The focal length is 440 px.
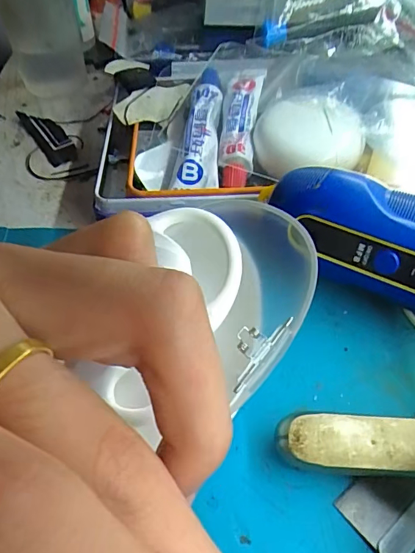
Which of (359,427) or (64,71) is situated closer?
(359,427)

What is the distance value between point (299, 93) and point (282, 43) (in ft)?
0.128

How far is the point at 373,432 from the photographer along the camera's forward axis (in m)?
0.111

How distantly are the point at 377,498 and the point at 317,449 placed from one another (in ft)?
0.074

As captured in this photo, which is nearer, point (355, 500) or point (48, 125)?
point (355, 500)

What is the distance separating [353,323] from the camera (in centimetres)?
15.0

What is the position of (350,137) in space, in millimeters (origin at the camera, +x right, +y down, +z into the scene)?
(61, -60, 189)

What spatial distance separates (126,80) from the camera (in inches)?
8.74

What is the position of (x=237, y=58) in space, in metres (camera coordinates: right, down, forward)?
(0.016, -0.116, 0.235)

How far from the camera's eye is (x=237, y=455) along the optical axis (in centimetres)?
12.3

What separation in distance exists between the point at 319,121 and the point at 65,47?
0.160m

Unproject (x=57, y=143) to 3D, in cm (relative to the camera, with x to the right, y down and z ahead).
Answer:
(-7.7, -6.8, 22.6)

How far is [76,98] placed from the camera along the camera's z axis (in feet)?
0.841

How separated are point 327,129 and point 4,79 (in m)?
0.196

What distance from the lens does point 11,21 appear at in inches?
8.98

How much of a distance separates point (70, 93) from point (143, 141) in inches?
3.53

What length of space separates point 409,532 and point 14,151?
0.225m

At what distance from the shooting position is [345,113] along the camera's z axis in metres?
0.193

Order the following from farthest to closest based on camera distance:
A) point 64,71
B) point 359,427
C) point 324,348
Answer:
point 64,71 → point 324,348 → point 359,427

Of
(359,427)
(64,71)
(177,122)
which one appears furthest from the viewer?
(64,71)

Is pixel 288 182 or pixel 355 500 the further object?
pixel 288 182

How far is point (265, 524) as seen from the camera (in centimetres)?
11.3

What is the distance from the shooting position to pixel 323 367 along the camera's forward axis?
0.143m
